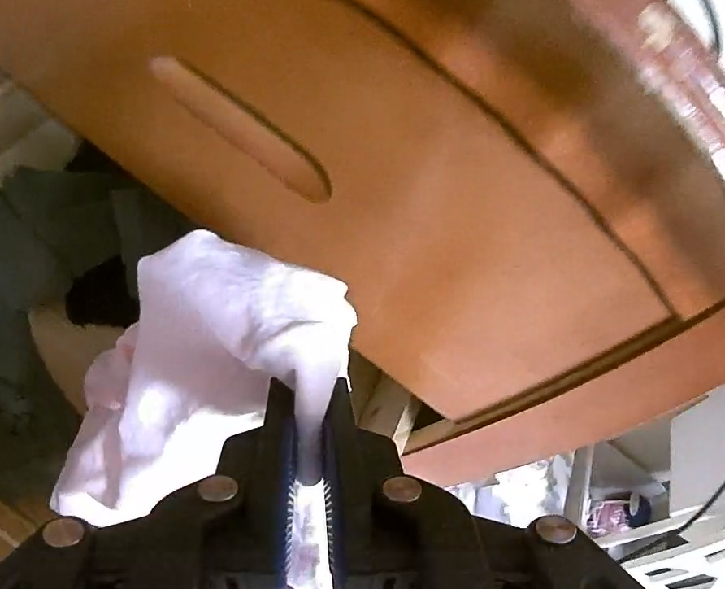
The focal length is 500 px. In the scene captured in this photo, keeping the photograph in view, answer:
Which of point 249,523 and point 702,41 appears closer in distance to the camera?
point 249,523

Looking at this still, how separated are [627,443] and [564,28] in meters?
0.879

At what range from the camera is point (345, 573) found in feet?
0.211

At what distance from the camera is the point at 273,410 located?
105mm

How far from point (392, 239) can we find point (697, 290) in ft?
0.434

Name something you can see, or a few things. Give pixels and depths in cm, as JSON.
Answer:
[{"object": "pale pink underwear", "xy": [212, 361], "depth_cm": 12.4}]

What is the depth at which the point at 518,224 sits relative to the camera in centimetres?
18.4

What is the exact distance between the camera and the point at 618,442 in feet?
2.641

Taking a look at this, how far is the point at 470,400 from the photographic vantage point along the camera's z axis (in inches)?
10.52

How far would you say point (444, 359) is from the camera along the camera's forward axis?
9.96 inches

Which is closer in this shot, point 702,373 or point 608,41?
point 608,41

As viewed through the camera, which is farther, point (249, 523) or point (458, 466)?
point (458, 466)

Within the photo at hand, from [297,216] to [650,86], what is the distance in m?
0.159

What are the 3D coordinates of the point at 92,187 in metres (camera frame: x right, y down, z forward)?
(-0.177, -0.069, 0.288)

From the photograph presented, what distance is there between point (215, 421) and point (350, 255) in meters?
0.115

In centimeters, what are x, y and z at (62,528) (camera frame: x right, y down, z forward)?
(-4.3, 3.6, 5.9)

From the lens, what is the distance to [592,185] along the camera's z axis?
0.525 ft

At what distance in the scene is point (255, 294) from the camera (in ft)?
0.352
